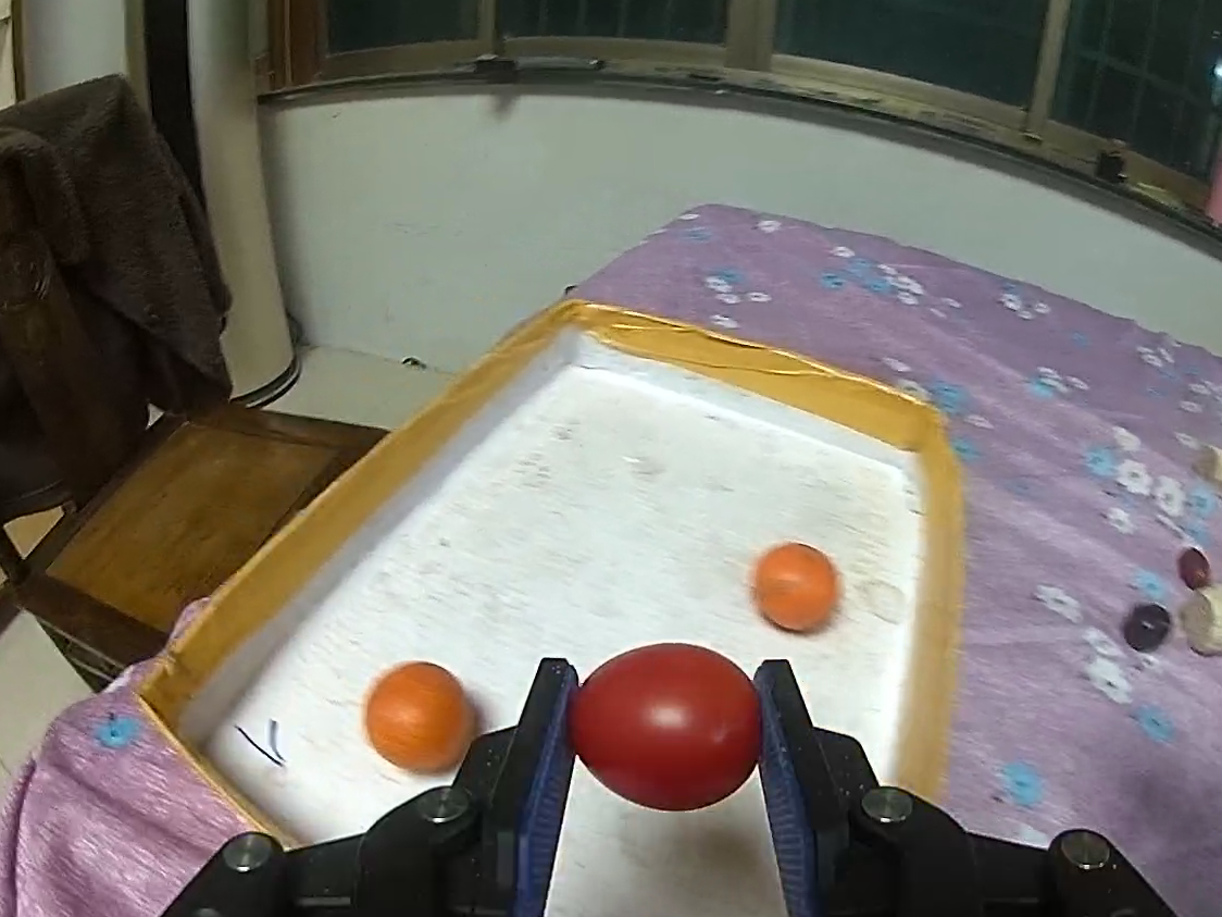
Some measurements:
Does the smaller orange seen at (795,585) exceed the width that fits between gripper fingers opened to 6.7 cm? Return JSON.
=> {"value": false}
To sit in the horizontal centre of the image, should the smaller orange seen at (795,585) move right or left? Return JSON.
=> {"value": "left"}
where is the smaller orange seen at (795,585) relative to the glossy red egg-shaped tomato seen at (662,722) in camera left/right, up/down, forward/back terms? [cm] Positive means right and up and forward. Return JSON.
=> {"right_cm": 4.8, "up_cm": 0.3, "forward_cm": 14.4}
